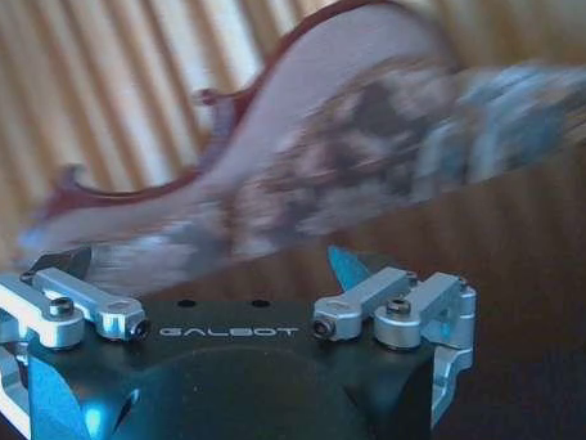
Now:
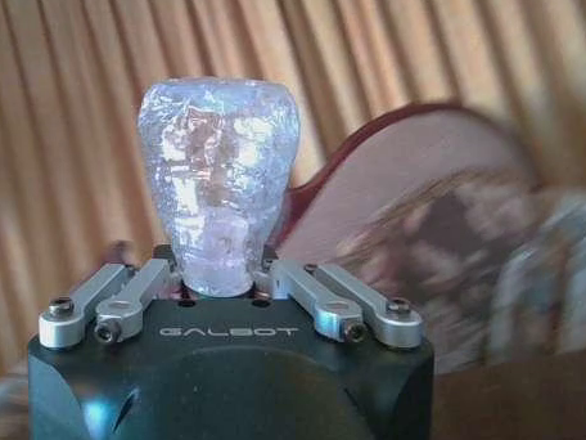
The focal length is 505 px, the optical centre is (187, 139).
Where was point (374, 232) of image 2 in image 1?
[310, 125]
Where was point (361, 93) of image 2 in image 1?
out of view
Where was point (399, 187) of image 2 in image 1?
[331, 81]
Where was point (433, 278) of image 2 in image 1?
[365, 161]
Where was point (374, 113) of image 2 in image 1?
[305, 14]
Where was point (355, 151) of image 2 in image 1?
[289, 52]
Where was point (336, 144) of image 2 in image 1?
[270, 47]
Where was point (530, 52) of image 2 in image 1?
out of view
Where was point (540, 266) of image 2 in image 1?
[453, 137]
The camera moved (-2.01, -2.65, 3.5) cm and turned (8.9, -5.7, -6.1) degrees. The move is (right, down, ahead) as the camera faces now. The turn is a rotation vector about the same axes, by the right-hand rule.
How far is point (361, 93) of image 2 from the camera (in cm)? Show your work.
In image 1: out of view, so can't triangulate
Depth ≈ 219.0 cm
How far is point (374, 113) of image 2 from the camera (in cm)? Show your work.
In image 1: (305, 14)
Lens distortion: small
Corrected for the turn = (305, 14) rotated by (-8.9, 5.7, 6.1) degrees = (365, 108)
Shift in x = 365 − 374 = -9 px, too small to triangulate
Depth ≈ 215.6 cm
